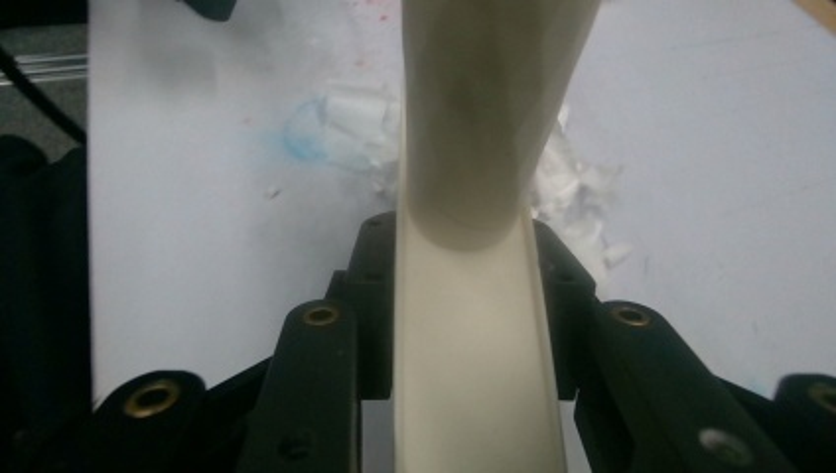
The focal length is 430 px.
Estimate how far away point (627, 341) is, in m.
0.066
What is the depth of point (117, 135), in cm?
19.1
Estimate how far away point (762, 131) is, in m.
0.255
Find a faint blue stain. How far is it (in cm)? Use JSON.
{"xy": [302, 142], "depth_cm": 20.3}
